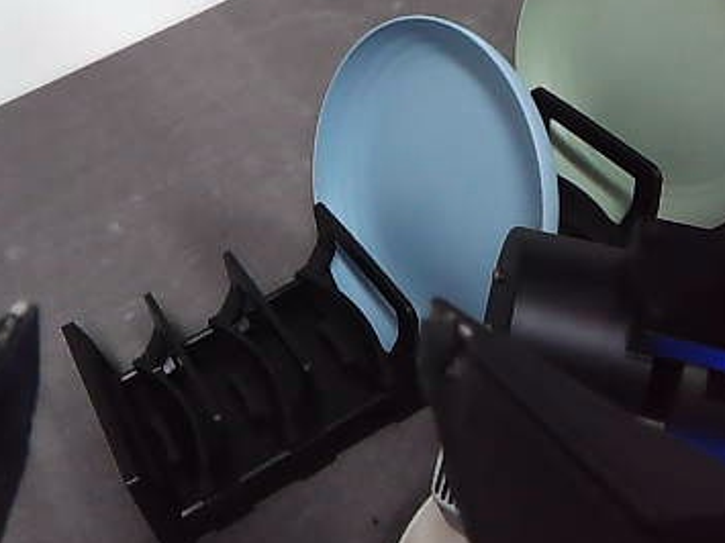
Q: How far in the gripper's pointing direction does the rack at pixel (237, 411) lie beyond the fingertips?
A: Roughly 34.8 centimetres.
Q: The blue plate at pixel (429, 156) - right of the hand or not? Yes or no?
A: Yes.
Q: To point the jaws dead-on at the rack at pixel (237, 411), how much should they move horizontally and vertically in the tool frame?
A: 0.3 centimetres to the right / 26.9 centimetres down.
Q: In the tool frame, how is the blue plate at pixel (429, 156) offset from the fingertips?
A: 11.7 centimetres to the right / 12.5 centimetres down / 39.7 centimetres forward.
